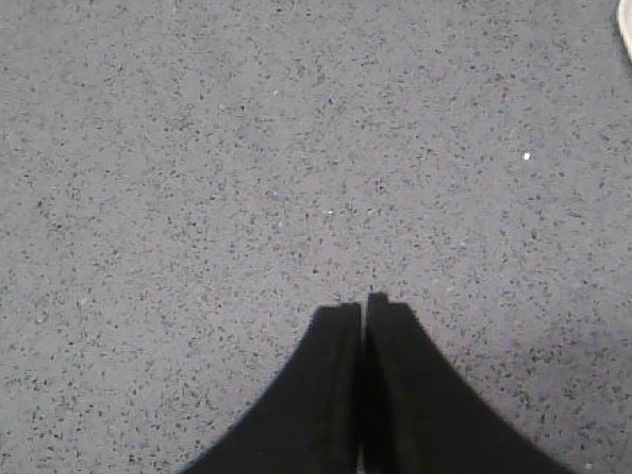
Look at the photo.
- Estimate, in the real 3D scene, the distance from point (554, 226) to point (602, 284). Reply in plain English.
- About 4 centimetres.
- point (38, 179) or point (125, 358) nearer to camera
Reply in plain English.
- Point (125, 358) sits closer.
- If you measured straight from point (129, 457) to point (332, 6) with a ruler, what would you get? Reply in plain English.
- The distance is about 29 centimetres.
